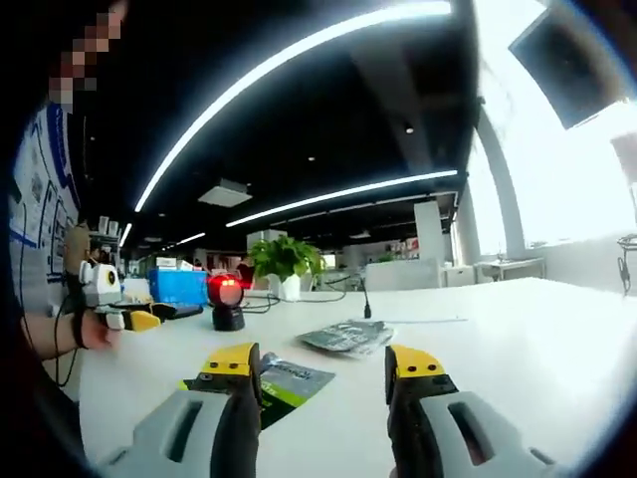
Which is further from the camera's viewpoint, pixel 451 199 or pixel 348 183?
pixel 451 199

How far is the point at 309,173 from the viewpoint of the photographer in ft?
11.96

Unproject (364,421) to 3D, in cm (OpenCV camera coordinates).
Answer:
(2.8, 14.8, 13.0)

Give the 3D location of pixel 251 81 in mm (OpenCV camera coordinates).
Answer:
(-729, -1487, 1372)

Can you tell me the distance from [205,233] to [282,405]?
6558 mm

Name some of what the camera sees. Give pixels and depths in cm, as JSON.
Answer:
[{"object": "scanner", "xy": [226, 302], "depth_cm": 43.0}, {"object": "blue bin", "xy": [179, 287], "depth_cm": 60.1}, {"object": "potted plant", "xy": [281, 265], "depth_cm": 91.7}, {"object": "silvery packet", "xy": [343, 337], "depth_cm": 34.6}]

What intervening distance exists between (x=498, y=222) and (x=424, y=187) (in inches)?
97.22

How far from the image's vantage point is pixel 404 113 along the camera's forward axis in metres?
2.16

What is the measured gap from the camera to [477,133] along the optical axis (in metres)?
2.11

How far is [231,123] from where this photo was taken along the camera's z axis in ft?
7.21

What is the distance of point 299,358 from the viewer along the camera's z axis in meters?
0.29

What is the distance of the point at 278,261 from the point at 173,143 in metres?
2.91

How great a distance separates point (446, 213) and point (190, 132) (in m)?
6.28

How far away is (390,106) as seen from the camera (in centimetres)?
207.1

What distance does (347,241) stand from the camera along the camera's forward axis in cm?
593.5

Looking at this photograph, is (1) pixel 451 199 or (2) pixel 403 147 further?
(1) pixel 451 199

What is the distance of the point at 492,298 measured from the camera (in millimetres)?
498

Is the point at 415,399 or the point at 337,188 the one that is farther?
the point at 337,188
